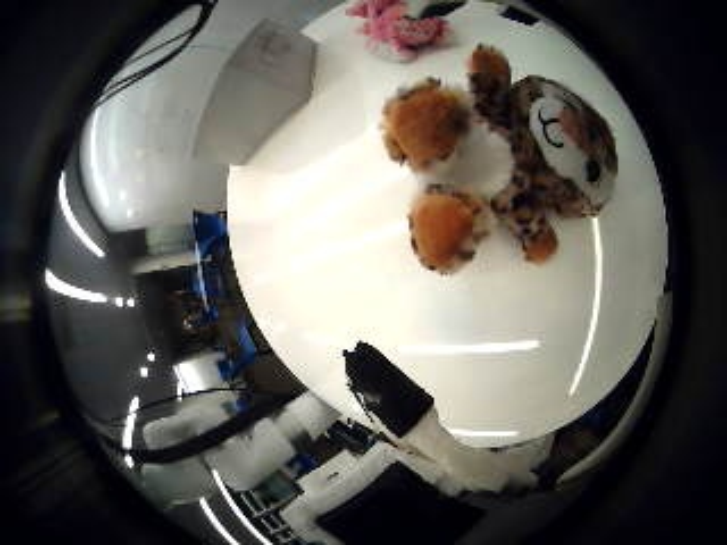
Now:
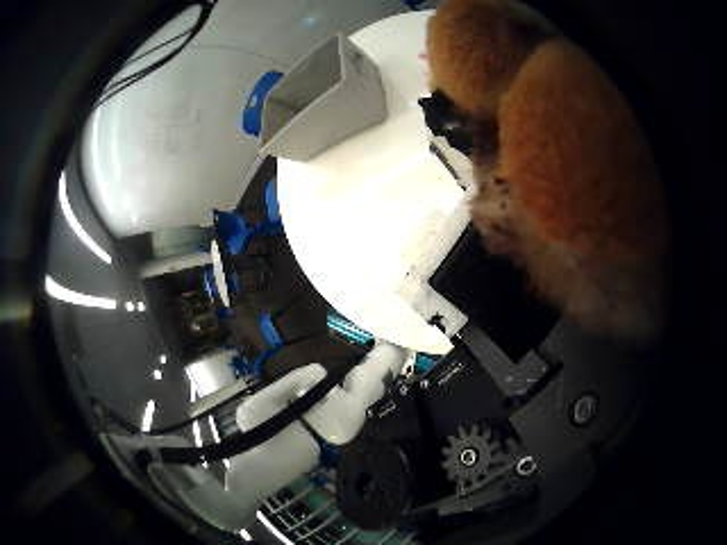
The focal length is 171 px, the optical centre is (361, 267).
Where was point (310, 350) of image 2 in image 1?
hidden
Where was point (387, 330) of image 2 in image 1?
[313, 382]
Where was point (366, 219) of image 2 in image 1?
[281, 238]
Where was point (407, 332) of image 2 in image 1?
[332, 392]
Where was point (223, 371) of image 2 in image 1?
[211, 372]
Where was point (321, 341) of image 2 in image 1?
hidden
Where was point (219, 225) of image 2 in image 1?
[198, 228]
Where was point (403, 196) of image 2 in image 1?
[314, 205]
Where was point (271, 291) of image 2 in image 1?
hidden
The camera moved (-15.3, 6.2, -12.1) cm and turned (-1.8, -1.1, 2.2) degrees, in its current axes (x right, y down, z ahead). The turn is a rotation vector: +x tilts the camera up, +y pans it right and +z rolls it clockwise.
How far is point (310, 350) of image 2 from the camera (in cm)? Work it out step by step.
Same point in image 1: hidden, so can't triangulate
Depth by eye ≈ 222.0 cm
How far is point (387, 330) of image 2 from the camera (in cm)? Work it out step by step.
Same point in image 1: (313, 382)
Lens distortion: too large to triangulate
Depth by eye ≈ 43.1 cm
